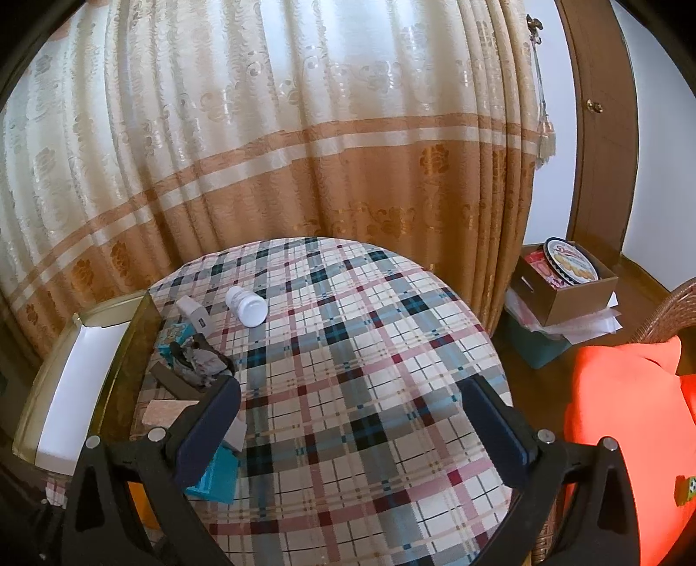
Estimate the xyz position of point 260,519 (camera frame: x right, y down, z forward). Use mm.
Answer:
(-58, 141, 121)

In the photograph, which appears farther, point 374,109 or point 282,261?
point 374,109

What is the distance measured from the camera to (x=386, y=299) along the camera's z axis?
276mm

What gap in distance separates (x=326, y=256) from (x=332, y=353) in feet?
0.563

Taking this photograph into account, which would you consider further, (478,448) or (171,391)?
(171,391)

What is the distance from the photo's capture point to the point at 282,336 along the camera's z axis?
26.4cm

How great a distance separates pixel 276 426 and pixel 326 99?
1.639 ft

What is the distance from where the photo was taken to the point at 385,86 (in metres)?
0.420

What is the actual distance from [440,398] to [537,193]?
95.9cm

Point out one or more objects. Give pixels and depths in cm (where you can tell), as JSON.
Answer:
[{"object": "orange cushion", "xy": [627, 427]}, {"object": "cardboard box", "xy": [579, 296], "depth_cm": 60.5}]

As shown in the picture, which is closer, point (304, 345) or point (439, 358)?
point (439, 358)

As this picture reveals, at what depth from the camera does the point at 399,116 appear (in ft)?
1.497

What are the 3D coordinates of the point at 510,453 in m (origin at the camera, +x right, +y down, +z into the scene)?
(0.049, 0.047, 0.061)

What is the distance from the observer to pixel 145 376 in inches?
9.30

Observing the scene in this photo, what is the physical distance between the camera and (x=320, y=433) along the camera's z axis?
173 millimetres

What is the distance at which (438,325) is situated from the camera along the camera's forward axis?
23.3 centimetres

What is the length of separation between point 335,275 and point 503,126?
546 millimetres

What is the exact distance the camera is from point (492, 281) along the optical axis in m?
0.687
